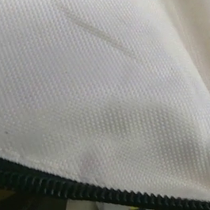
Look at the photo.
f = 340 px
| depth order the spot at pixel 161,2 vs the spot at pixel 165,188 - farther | The spot at pixel 161,2 |
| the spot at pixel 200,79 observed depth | 11 centimeters |
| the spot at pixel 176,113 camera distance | 9 centimeters |
